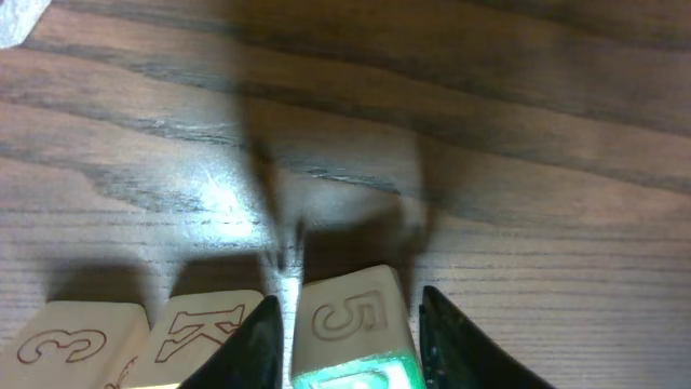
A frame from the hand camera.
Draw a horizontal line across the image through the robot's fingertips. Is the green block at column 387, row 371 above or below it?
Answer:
Below.
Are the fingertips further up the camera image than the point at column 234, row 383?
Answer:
Yes.
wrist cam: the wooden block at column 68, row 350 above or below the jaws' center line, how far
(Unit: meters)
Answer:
0.005 m down.
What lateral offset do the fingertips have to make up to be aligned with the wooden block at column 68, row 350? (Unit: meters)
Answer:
0.072 m left.
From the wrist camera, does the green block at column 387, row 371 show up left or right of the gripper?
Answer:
Right.
